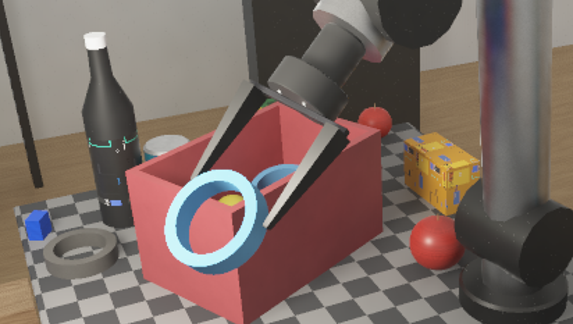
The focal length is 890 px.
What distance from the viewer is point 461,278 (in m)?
1.16

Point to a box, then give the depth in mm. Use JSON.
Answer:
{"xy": [438, 171], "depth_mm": 1369}

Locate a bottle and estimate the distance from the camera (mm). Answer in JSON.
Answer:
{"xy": [109, 135], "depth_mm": 1353}

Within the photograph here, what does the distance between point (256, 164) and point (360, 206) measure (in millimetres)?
190

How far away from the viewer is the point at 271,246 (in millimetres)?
1159

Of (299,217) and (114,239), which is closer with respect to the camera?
(299,217)

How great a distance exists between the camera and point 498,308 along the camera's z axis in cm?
109.6

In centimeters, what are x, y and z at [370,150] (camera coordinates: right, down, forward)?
(12.1, -1.6, 127.2)

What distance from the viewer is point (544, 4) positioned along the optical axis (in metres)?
0.94

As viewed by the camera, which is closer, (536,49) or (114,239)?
(536,49)

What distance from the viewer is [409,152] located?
56.89 inches

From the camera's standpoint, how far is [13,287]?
2528mm

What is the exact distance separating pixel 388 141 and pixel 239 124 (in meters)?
0.78

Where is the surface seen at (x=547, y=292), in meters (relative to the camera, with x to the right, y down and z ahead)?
(0.334, 0.168, 1.114)

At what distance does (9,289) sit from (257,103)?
181.1 centimetres

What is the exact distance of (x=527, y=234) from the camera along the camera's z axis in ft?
3.41

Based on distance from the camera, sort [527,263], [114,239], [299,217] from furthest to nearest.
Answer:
[114,239]
[299,217]
[527,263]

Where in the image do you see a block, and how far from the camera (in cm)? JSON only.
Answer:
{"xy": [38, 225], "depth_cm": 139.2}

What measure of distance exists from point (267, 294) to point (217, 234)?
0.389 ft

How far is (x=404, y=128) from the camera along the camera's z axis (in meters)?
1.70
